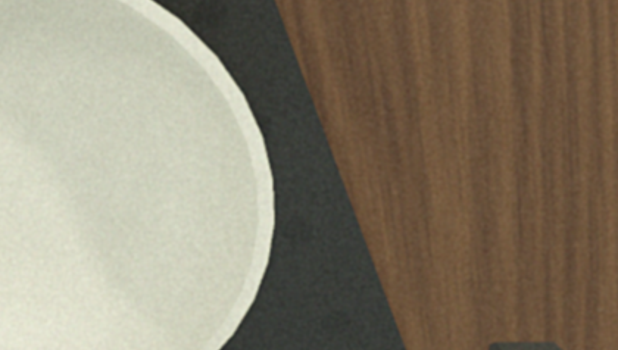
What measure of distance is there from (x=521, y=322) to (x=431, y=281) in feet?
0.090

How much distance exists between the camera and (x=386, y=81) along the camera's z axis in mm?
189

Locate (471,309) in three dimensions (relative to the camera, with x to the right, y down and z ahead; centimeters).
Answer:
(4.0, 3.4, 22.0)

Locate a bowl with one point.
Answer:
[0, 188]

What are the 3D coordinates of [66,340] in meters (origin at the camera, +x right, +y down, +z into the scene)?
(-0.057, 0.039, 0.191)

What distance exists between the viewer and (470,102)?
19.4 centimetres

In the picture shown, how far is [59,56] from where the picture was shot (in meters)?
0.169

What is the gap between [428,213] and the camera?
20.6cm

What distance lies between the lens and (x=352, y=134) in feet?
0.636

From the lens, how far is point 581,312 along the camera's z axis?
0.738 ft

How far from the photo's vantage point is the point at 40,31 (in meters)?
0.165

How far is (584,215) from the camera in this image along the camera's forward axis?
0.696 feet
